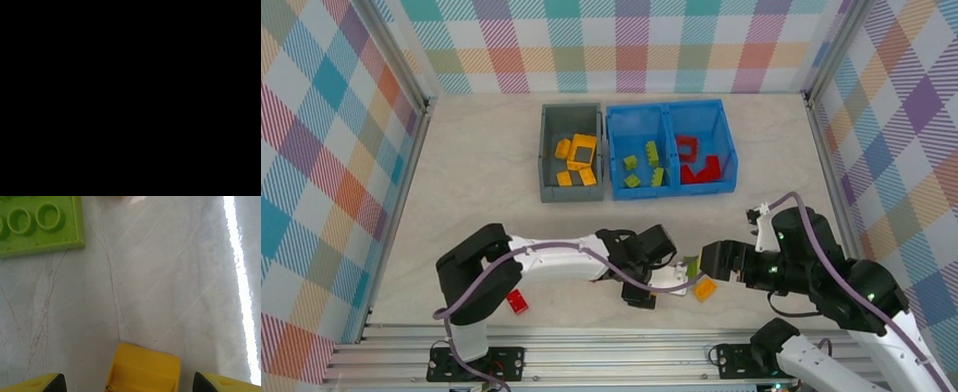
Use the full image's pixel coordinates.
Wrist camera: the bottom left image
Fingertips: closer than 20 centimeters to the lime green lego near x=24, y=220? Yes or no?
yes

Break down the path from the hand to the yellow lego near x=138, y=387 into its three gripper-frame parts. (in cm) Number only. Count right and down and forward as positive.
[+0.4, +0.0, -0.2]

